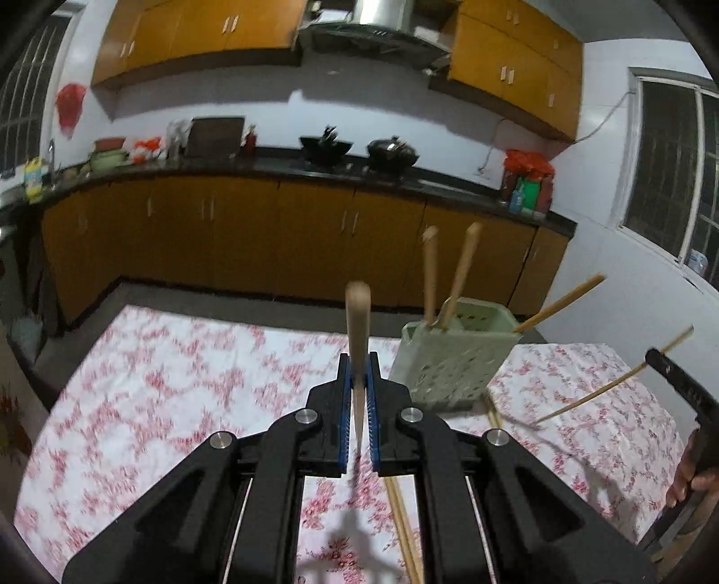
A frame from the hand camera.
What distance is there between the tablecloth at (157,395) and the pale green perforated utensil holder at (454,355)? They're about 14.2 in apart.
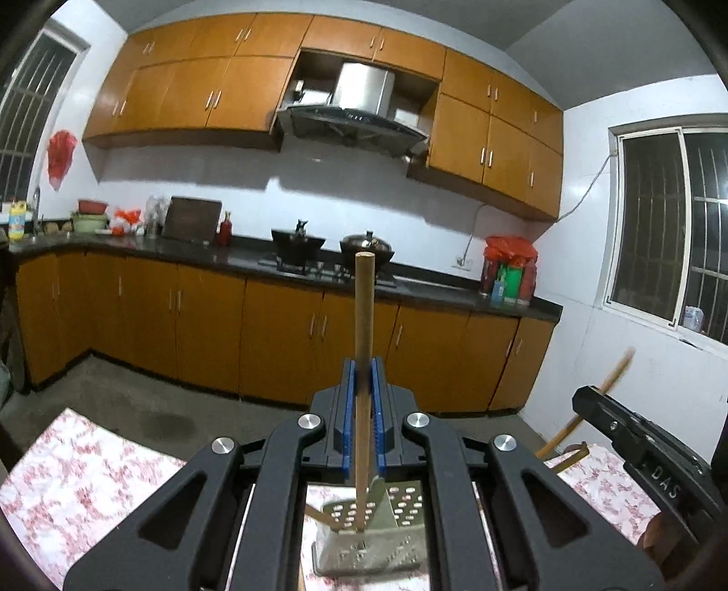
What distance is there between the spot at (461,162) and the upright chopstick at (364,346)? They're about 67.2 in apart.
